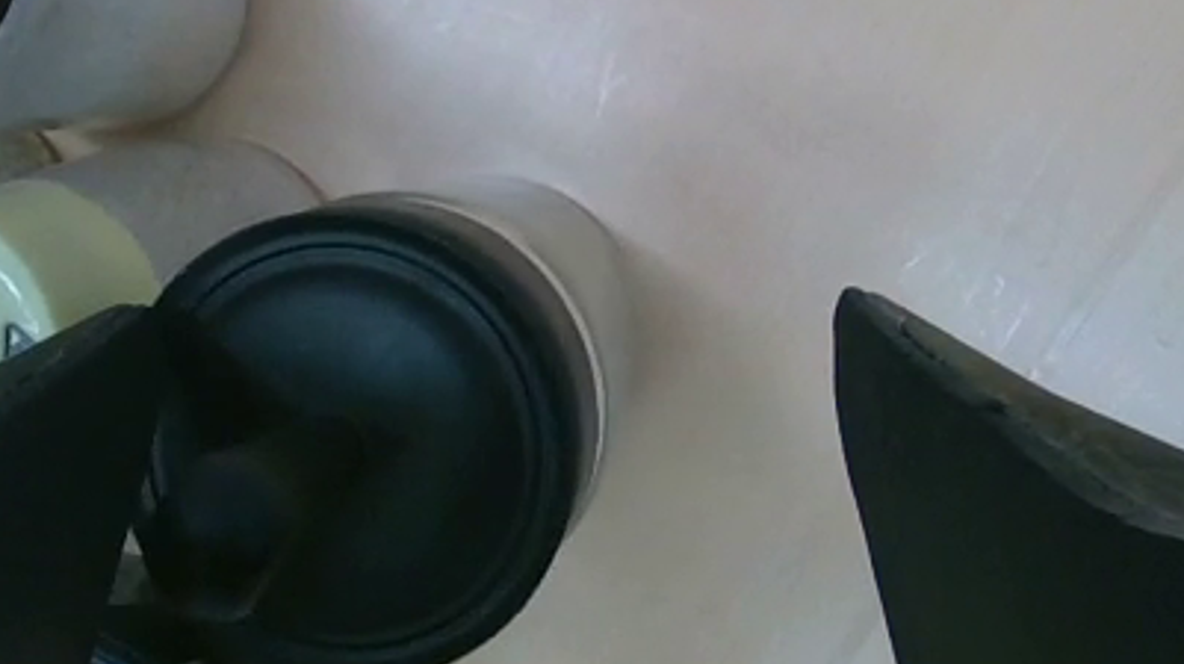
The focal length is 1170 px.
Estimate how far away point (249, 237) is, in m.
0.15
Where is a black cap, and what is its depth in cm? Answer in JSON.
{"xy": [394, 329], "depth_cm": 14.3}
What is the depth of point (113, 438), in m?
0.13
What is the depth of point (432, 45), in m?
0.25
